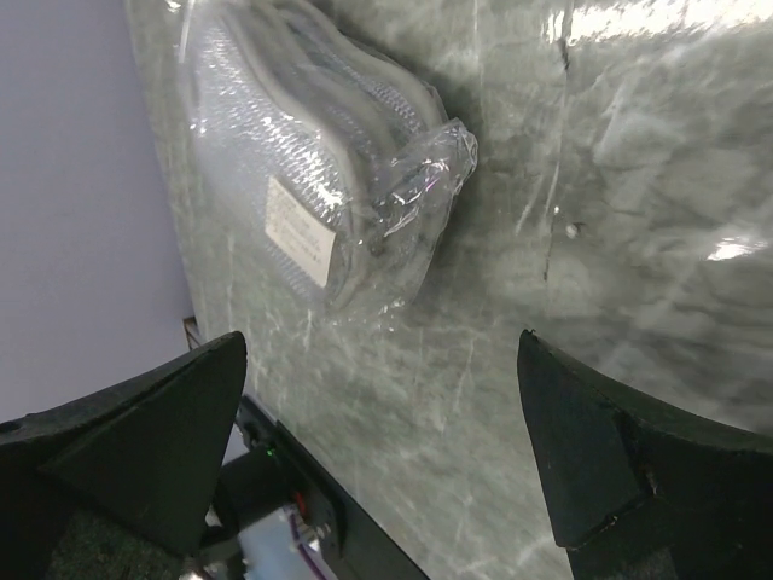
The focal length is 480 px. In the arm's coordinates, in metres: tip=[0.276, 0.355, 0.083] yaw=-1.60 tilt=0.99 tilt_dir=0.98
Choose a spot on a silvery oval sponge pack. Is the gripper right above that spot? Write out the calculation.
Silvery oval sponge pack: at (326, 145)
Going straight down, the gripper lands at: (514, 294)
Error right in the image ≈ -0.045 m
Error up in the image ≈ 0.057 m
Image right, in the arm's axes = (cos(yaw), sin(yaw)) = (cos(-1.60), sin(-1.60)) = (-0.029, -1.000)
Image up, in the arm's axes = (-sin(yaw), cos(yaw)) = (1.000, -0.029)
Move = error right * image right + error up * image up = -0.045 * (-0.029, -1.000) + 0.057 * (1.000, -0.029) = (0.058, 0.043) m
Goal = tip + move = (0.276, 0.355) + (0.058, 0.043) = (0.334, 0.398) m
Length of the move = sqrt(0.058^2 + 0.043^2) = 0.072 m
Lined up (within 0.02 m)? 0.072 >= 0.02, so no
